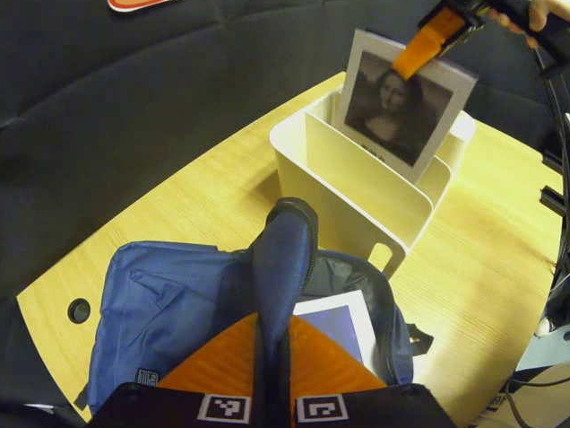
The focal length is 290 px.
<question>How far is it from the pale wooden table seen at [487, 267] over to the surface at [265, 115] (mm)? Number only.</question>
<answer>623</answer>
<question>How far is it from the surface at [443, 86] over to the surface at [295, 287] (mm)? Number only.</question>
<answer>295</answer>
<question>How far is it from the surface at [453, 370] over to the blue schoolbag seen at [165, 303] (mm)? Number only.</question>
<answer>425</answer>
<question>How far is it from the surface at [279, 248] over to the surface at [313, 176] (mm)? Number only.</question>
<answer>200</answer>
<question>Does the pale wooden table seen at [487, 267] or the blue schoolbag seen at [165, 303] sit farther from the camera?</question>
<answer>pale wooden table</answer>
